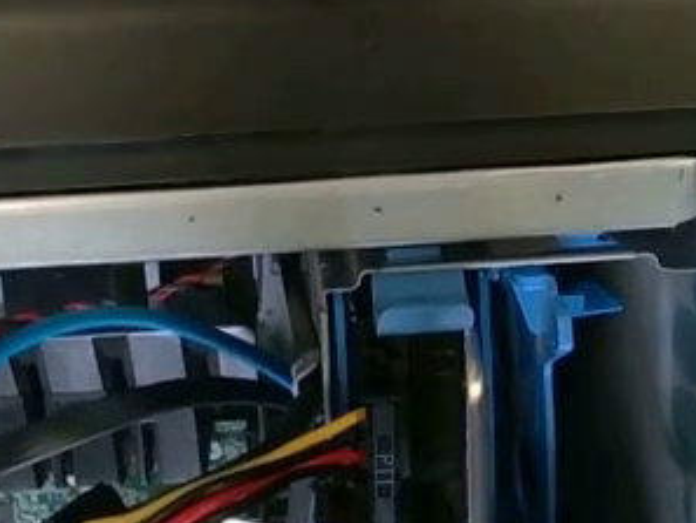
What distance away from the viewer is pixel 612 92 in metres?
0.14

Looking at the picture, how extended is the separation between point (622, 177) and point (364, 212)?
0.04 m

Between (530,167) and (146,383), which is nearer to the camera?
(530,167)

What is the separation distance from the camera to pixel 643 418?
201 millimetres

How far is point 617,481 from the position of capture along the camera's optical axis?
0.21 m

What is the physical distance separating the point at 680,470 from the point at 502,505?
0.119 ft

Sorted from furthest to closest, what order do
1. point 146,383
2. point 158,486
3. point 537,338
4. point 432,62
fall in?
point 158,486, point 146,383, point 537,338, point 432,62

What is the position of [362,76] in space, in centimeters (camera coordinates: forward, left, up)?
(13.4, -0.2, 2.7)

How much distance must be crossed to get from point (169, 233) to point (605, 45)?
7.1 centimetres

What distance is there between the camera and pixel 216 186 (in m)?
0.14

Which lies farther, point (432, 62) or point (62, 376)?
point (62, 376)

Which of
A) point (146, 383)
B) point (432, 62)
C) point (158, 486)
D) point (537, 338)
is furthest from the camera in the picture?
point (158, 486)

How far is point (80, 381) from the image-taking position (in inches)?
8.59

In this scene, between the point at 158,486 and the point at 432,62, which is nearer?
the point at 432,62

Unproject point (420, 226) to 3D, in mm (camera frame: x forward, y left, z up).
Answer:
(142, -11, 6)

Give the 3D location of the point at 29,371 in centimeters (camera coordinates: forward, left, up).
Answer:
(21.7, 7.5, -2.6)

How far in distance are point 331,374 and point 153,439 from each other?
0.265 feet

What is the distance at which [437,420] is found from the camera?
0.17 metres

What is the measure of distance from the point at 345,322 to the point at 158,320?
5.2cm

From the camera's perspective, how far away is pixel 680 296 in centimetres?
18.5

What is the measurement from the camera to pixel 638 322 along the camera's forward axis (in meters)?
0.20

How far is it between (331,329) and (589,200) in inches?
1.94

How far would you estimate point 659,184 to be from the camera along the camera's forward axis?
0.14 meters
